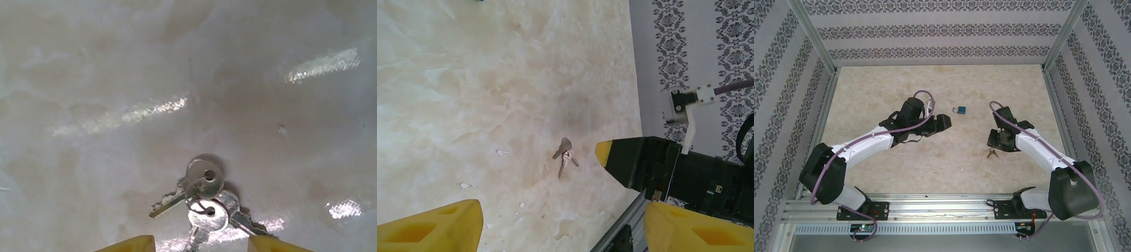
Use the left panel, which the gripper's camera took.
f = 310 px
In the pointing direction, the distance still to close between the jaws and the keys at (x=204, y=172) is 2.2 inches.
